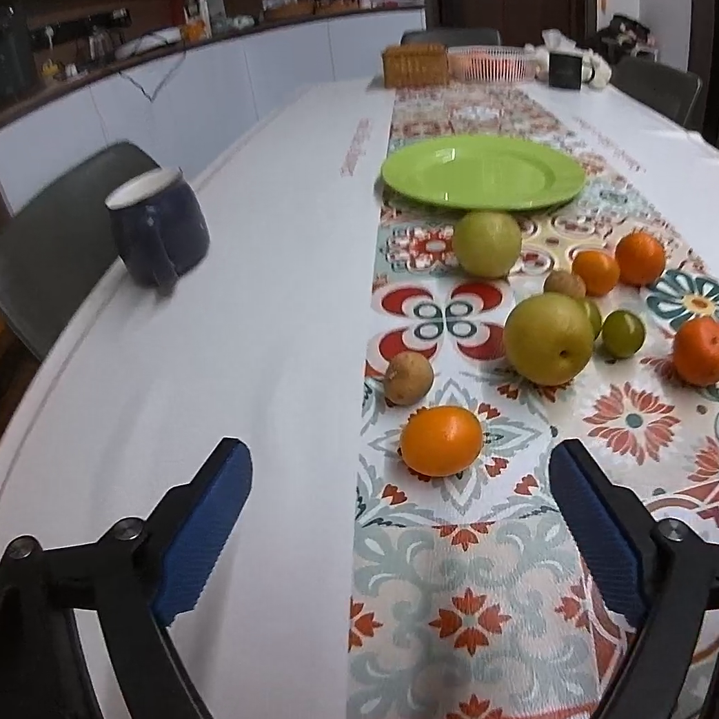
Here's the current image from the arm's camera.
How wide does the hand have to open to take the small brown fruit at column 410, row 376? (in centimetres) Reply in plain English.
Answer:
I'd say 2.5 cm.
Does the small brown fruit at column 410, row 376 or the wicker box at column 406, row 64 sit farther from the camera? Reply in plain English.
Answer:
That's the wicker box.
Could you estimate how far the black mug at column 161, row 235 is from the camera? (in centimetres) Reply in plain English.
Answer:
About 31.4 cm.
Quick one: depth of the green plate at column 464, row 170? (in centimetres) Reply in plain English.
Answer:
About 44.8 cm from the camera.
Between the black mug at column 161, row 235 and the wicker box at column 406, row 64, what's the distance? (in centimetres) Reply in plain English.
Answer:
Around 80.4 cm, point to point.
